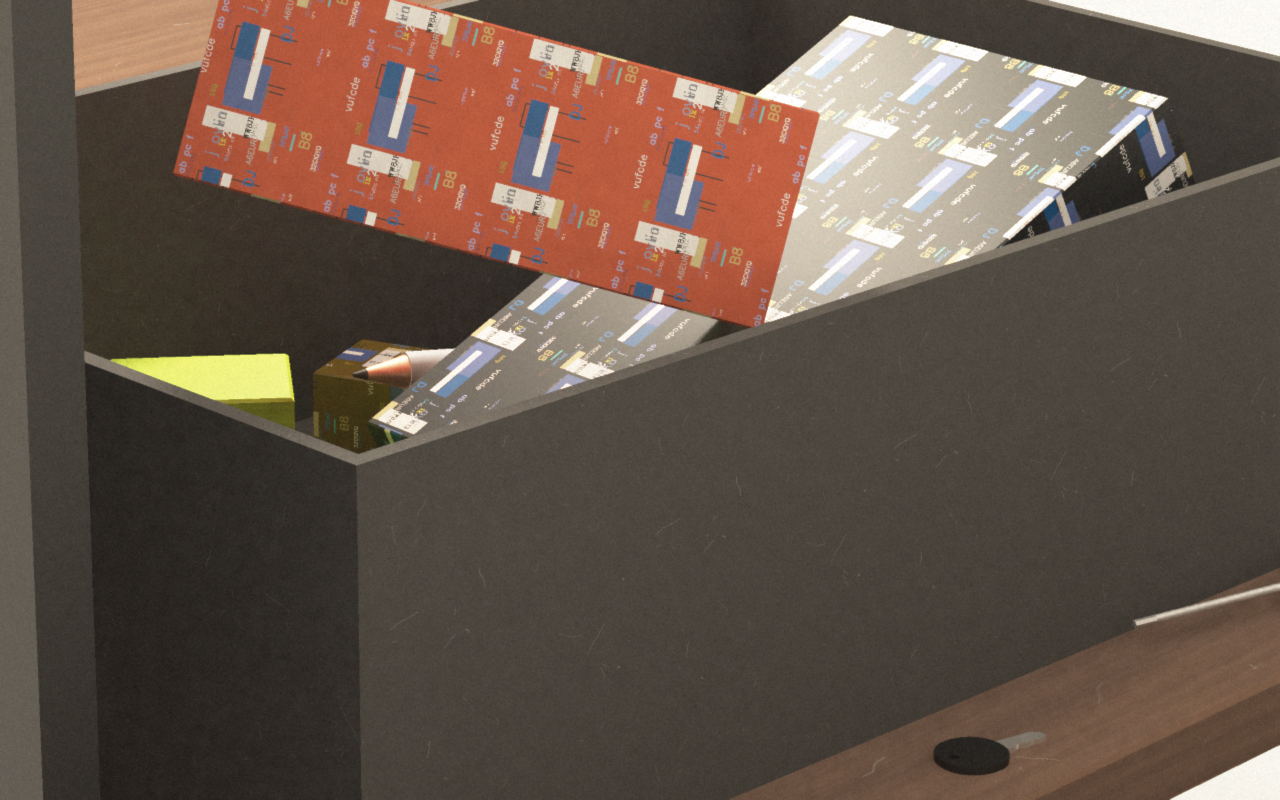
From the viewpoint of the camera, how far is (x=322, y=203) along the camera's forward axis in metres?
1.61

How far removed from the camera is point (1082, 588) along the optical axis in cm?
171.9

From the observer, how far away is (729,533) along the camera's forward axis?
5.131 ft

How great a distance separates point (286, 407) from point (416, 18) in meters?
0.22

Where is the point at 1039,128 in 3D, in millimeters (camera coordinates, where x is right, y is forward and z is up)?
(159, 1807, 108)

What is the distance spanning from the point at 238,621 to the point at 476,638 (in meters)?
0.08

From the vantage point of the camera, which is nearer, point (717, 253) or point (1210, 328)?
point (717, 253)

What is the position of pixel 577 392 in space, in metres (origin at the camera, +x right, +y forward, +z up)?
(-0.021, 1.493, 0.002)

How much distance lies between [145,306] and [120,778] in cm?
35.8

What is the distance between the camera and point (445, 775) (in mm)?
1492

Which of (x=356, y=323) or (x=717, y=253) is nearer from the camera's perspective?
(x=717, y=253)

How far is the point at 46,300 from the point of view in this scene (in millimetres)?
1196

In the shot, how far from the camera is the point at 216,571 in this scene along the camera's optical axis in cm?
149.3

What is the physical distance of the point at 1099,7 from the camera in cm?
530.2

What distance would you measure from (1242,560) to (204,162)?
1.502 feet

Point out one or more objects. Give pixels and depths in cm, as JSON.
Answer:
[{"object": "key", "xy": [981, 753], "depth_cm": 163.0}]

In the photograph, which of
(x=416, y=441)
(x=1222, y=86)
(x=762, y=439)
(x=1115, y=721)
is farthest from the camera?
(x=1222, y=86)

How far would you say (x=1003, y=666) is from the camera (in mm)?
1695
